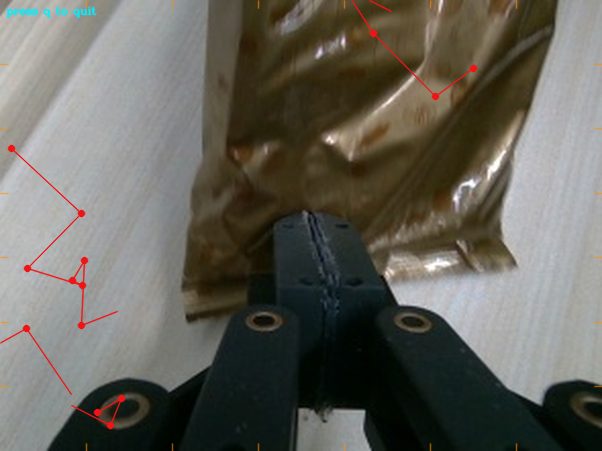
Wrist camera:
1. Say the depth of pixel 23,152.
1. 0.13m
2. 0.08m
1.
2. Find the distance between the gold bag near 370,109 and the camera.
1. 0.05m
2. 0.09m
2.
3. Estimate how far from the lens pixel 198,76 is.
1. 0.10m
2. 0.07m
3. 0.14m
3.
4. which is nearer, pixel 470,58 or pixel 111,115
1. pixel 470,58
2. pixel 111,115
1.
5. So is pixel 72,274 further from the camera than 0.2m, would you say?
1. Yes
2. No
2.
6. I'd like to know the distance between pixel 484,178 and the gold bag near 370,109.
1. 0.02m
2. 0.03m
2.
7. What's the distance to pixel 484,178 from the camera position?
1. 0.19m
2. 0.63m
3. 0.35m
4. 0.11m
4.
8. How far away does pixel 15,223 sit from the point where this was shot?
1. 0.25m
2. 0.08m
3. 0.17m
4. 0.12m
4.
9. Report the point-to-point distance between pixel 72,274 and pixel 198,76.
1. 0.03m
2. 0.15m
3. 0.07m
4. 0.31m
3.
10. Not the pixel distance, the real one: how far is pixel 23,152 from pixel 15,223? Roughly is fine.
0.02m
